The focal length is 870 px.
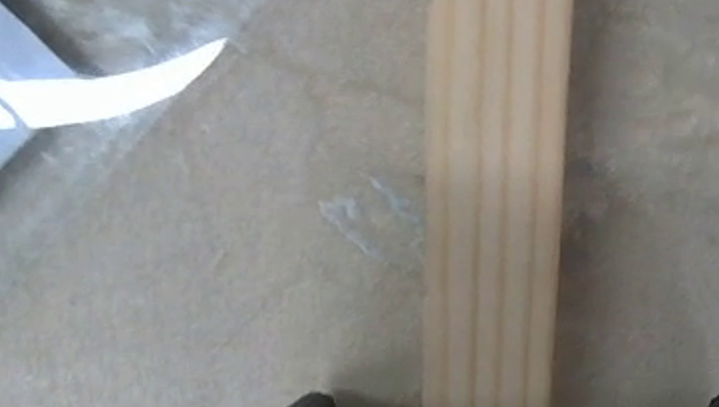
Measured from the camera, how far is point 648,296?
143 millimetres

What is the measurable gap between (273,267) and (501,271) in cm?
4.3

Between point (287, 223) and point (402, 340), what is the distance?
0.091ft

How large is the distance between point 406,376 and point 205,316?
36 mm

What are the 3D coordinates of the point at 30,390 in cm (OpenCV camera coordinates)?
(-5.6, 3.3, 16.0)

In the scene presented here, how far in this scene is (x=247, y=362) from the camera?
0.154m

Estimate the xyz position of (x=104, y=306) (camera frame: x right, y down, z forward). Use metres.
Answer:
(-0.042, 0.018, 0.156)

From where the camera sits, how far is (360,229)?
0.148 m

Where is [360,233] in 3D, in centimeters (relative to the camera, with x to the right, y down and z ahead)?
(0.1, 0.5, 14.8)

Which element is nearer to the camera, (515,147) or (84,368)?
(515,147)

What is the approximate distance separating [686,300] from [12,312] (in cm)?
11.5

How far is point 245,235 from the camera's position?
15.1cm

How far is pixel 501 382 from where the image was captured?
0.415ft

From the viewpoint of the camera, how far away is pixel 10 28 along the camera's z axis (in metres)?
0.148

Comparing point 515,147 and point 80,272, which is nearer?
point 515,147

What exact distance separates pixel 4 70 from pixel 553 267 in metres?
0.090

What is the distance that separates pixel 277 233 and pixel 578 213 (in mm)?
51

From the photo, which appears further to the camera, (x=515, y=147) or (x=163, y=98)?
(x=163, y=98)

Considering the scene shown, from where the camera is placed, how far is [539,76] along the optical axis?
0.122 metres

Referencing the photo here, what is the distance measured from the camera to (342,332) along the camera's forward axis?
0.151 meters

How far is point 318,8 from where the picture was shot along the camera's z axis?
14.4 centimetres
